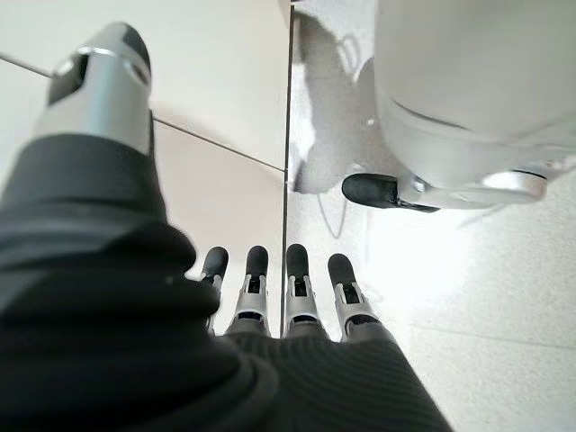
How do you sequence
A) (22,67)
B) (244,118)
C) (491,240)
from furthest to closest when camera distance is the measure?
(491,240)
(244,118)
(22,67)

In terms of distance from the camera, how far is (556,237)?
530 mm

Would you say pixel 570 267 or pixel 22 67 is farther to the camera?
pixel 570 267

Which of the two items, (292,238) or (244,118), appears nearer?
(244,118)

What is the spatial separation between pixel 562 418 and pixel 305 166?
2.109 feet

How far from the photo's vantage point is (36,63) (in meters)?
0.16

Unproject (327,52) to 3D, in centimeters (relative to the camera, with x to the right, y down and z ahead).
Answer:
(12.9, -32.9, 63.9)

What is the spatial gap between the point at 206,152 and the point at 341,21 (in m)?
0.52

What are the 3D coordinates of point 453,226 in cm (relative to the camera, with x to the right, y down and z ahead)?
(36.3, 5.2, 56.8)

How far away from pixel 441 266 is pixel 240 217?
427 millimetres

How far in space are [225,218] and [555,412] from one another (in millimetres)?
668

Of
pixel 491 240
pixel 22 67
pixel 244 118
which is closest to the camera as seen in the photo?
pixel 22 67

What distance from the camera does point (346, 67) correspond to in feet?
2.06

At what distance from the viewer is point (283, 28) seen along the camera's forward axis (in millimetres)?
535

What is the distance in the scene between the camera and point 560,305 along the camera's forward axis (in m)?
0.52

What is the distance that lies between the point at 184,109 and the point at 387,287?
0.52 meters

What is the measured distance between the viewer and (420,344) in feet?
1.83

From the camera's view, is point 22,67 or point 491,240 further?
point 491,240

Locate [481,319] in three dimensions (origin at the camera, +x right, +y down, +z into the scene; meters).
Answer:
(0.395, 0.224, 0.541)

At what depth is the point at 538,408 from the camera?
0.50 meters

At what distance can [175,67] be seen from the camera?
26.5 cm

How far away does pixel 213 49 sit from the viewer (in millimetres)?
322

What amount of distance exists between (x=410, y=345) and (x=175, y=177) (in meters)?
0.56
